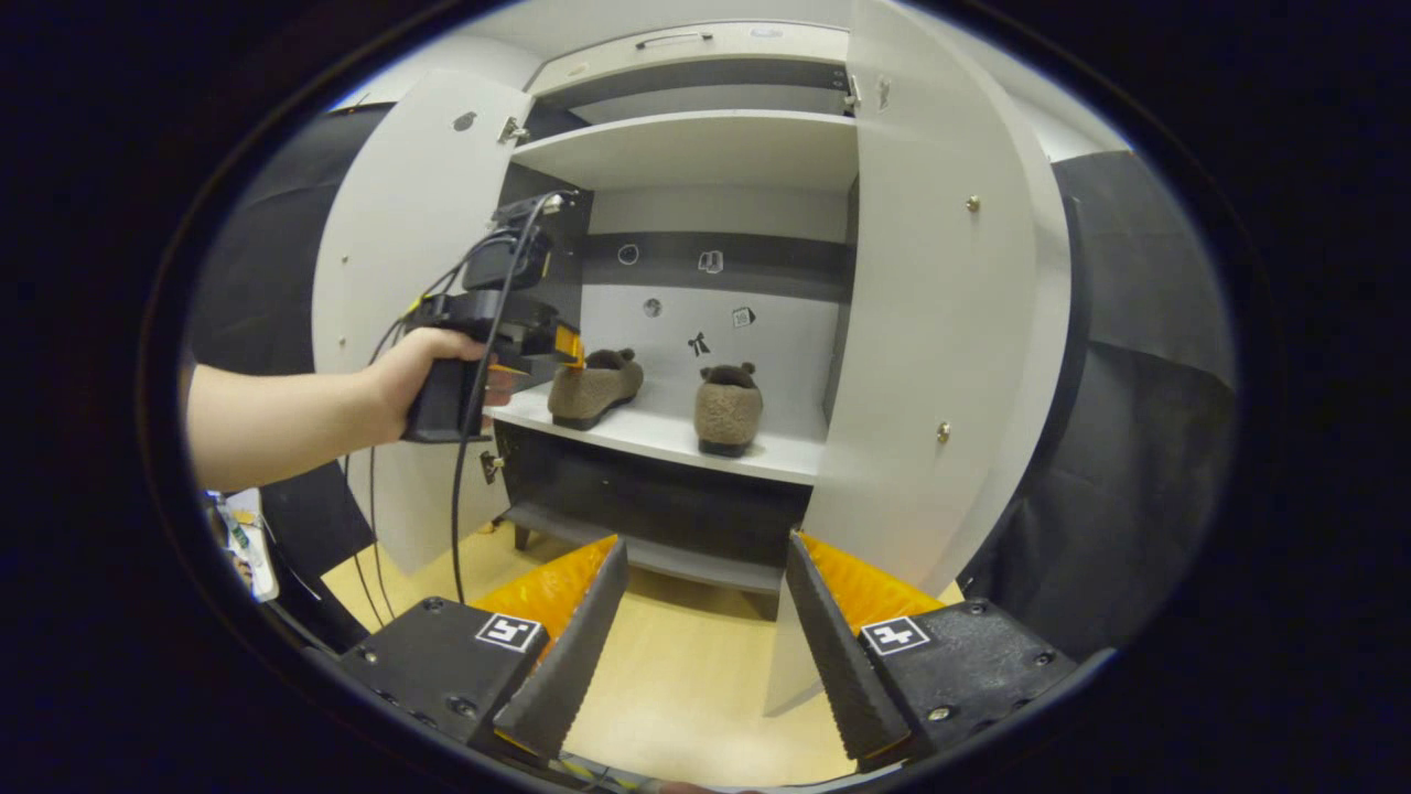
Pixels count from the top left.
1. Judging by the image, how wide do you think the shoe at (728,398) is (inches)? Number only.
2.8
